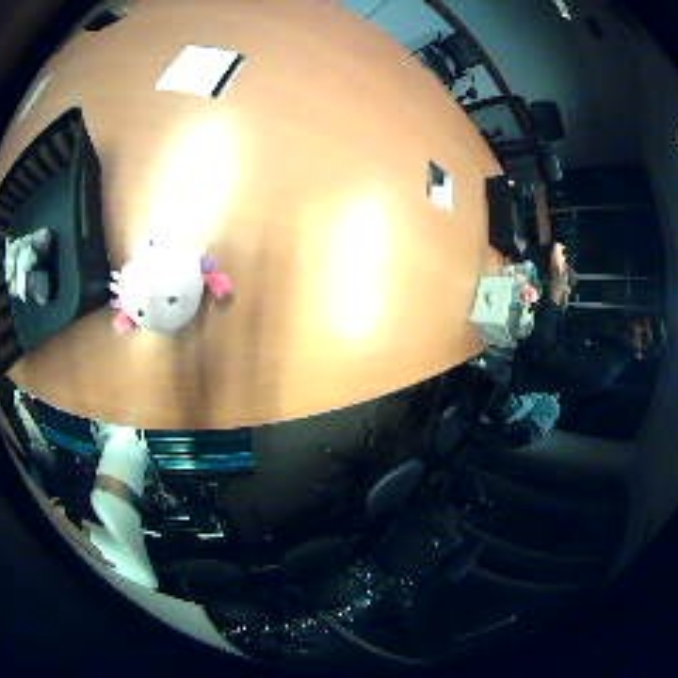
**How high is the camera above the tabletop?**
About 38.2 cm

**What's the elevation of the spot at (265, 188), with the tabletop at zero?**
About 0.0 cm

